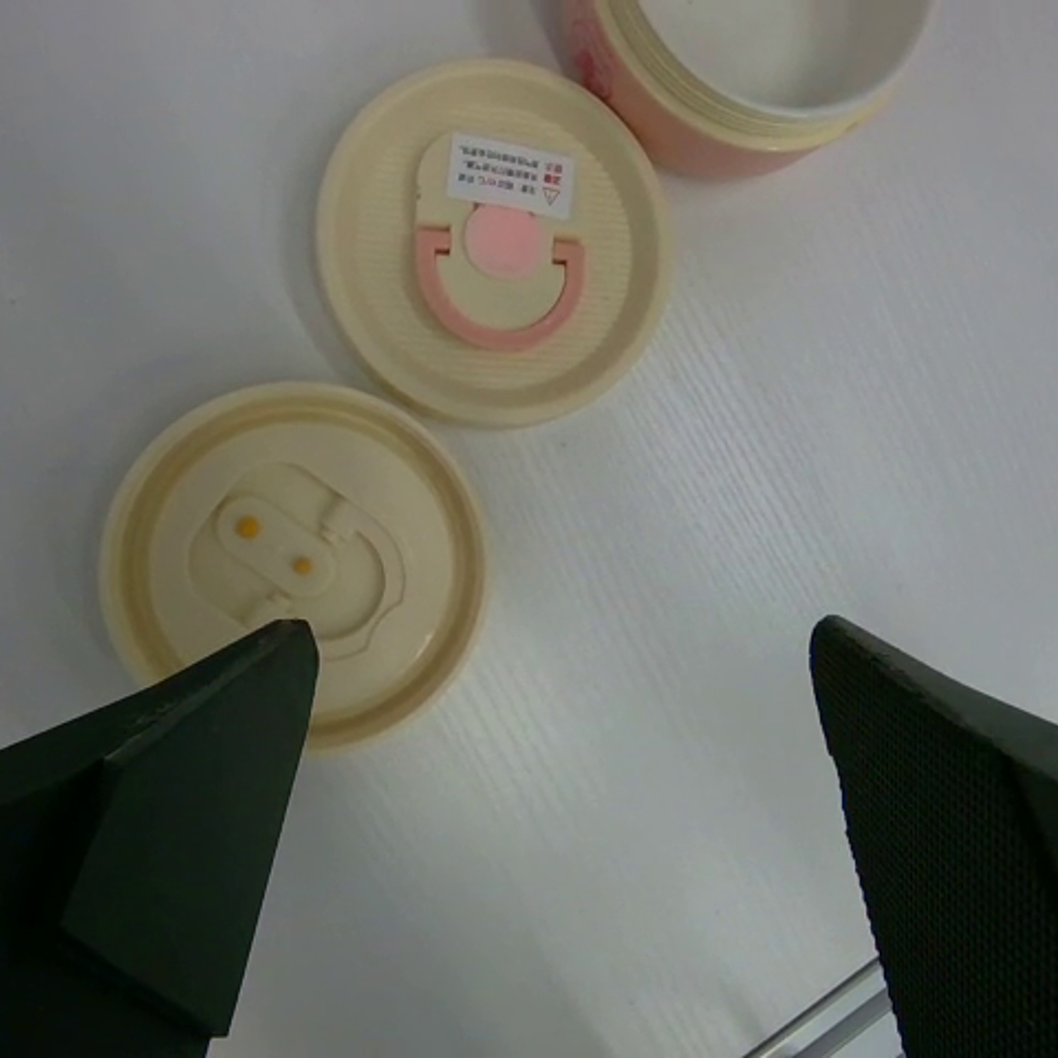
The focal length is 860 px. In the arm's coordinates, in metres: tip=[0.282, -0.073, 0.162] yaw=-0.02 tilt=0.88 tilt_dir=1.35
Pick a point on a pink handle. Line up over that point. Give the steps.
Pink handle: at (433, 241)
Going straight down, the gripper lands at: (461, 581)
Offset right in the image ≈ -0.010 m
Offset up in the image ≈ 0.107 m
Image right, in the arm's axes = (cos(yaw), sin(yaw)) = (cos(-0.02), sin(-0.02)) = (1.000, -0.020)
Image up, in the arm's axes = (-sin(yaw), cos(yaw)) = (0.020, 1.000)
Move = offset right × image right + offset up × image up = -0.010 × (1.000, -0.020) + 0.107 × (0.020, 1.000) = (-0.008, 0.107) m
New position = tip + move = (0.282, -0.073) + (-0.008, 0.107) = (0.274, 0.034) m
Length of the move = √((-0.008)² + 0.107²) = 0.107 m
Lined up to begin with (within 0.02 m)? 0.107 ≥ 0.02, so no
